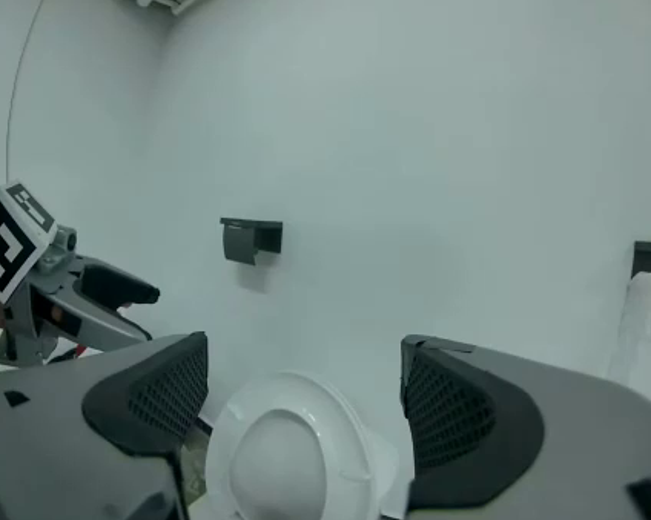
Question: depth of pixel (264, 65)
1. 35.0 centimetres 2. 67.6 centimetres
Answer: 2

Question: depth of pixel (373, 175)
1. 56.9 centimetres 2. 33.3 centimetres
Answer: 1

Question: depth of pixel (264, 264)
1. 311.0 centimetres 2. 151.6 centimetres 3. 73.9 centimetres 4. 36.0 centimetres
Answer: 3

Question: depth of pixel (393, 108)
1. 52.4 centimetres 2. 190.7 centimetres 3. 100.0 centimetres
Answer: 1

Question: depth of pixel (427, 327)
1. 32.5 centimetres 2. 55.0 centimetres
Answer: 2

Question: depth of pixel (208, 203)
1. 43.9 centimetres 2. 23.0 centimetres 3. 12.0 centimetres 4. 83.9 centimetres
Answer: 4

